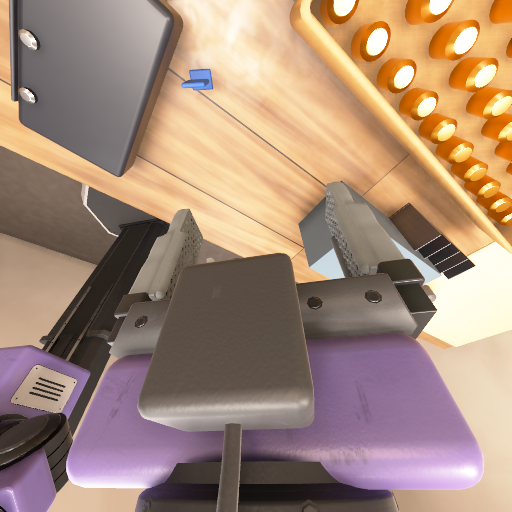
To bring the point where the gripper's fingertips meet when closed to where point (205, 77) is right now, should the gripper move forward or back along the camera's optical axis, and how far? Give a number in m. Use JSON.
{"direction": "forward", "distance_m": 0.134}

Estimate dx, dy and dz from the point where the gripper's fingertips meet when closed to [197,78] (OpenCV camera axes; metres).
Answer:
(-0.081, -0.210, 0.135)

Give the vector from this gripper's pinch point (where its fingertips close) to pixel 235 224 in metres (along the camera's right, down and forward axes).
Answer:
(-0.047, -0.038, 0.312)

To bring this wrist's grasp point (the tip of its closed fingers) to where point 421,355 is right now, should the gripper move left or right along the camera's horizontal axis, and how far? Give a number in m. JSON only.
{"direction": "right", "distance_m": 0.039}

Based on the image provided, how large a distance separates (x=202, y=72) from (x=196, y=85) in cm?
5.5

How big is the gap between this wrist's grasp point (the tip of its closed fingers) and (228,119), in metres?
0.253

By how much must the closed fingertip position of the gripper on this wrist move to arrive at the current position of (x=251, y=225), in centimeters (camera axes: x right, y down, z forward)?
(-1.2, -3.6, 31.4)

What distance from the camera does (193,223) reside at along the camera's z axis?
0.508ft

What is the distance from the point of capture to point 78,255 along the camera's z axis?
155.9cm

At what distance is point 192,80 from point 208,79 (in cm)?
2.2

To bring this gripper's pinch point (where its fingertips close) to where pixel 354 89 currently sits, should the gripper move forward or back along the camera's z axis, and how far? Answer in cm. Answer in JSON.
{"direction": "forward", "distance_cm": 11.1}

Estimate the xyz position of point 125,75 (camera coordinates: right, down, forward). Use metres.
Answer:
(-0.153, -0.211, 0.249)

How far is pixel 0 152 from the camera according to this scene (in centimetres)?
105.8

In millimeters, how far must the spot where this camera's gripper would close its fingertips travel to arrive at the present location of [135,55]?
249

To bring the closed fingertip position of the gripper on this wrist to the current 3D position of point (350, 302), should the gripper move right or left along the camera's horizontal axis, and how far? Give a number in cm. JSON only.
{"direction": "right", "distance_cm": 2.7}

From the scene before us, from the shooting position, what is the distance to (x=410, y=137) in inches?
10.16

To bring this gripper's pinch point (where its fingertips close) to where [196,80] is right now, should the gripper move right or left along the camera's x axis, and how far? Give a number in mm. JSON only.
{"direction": "left", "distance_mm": 76}

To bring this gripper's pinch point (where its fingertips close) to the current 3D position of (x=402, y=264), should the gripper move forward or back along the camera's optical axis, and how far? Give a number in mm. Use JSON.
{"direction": "back", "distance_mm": 73}

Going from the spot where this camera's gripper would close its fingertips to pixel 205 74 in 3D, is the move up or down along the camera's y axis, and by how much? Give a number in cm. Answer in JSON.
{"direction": "up", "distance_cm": 21.3}
